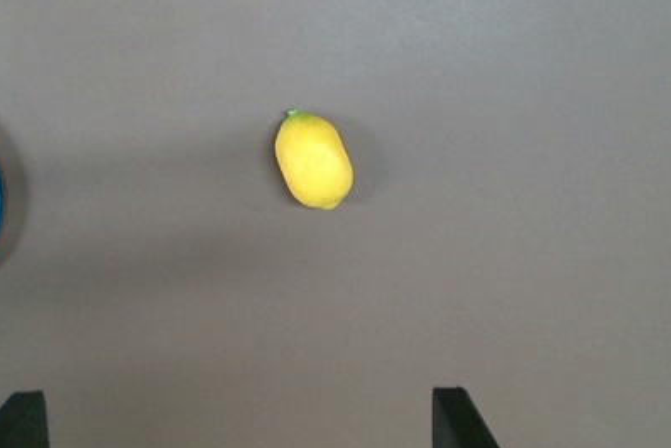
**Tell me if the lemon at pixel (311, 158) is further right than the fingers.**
Yes.

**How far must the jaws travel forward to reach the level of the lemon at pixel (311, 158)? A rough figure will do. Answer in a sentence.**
The fingertips would draw level with the lemon at pixel (311, 158) after a forward move of 39 cm.

